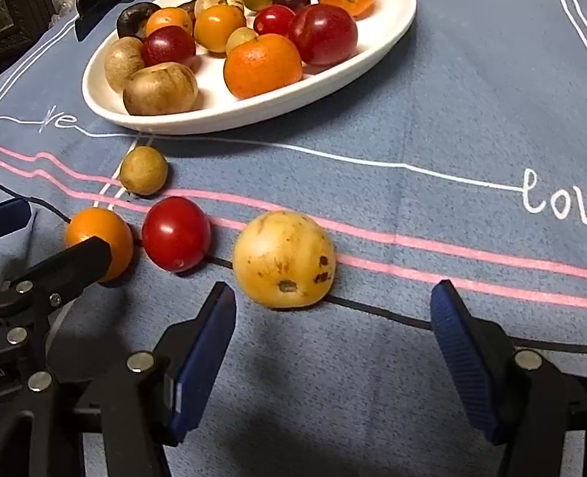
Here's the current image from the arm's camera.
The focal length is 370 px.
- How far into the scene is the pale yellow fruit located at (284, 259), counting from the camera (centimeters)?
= 13
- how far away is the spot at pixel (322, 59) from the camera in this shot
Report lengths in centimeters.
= 19
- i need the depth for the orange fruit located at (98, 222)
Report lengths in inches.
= 6
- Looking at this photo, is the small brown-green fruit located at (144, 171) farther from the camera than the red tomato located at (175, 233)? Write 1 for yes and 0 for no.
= 1
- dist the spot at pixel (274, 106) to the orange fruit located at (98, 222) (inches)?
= 4
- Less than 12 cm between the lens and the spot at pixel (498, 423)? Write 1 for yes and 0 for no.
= 1
